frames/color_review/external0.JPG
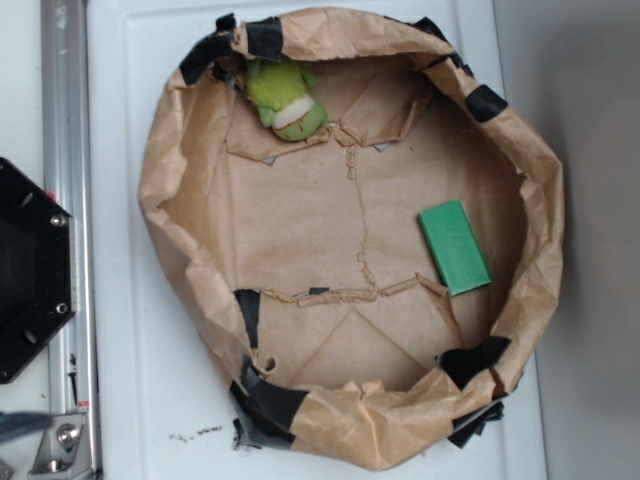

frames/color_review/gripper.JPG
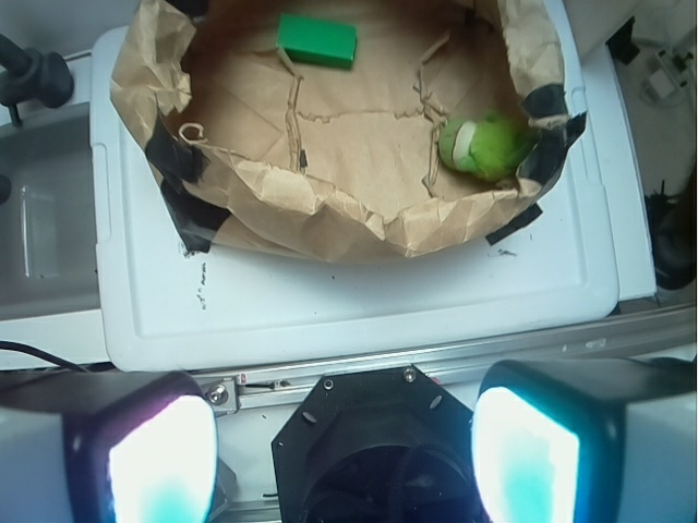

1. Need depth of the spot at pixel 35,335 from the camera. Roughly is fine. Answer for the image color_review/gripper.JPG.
28 centimeters
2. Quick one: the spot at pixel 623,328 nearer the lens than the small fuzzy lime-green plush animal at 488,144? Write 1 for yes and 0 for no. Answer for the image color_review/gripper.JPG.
0
